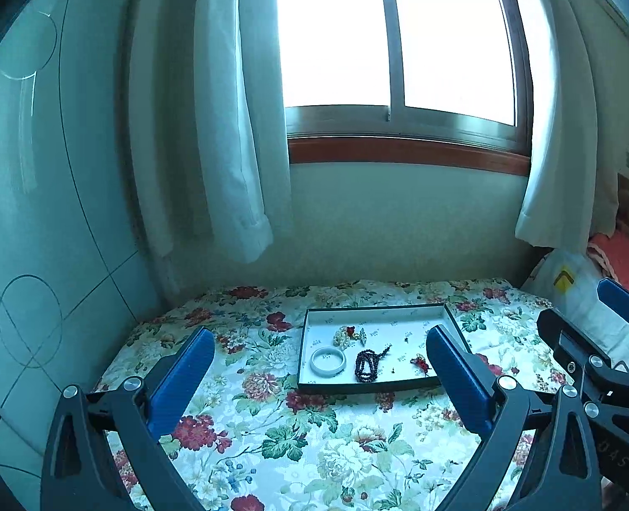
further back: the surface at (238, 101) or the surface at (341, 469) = surface at (238, 101)
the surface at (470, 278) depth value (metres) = 0.804
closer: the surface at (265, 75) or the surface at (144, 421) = surface at (144, 421)
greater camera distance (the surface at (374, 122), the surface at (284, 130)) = surface at (374, 122)
